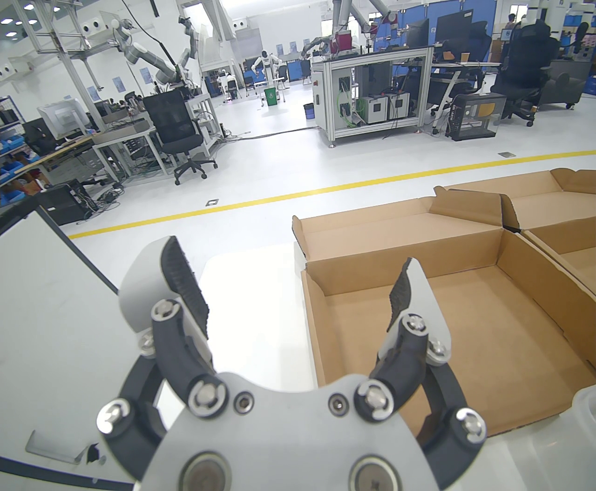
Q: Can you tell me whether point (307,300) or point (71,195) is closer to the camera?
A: point (307,300)
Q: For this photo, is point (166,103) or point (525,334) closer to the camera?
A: point (525,334)
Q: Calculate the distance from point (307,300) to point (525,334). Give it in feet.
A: around 0.9 feet
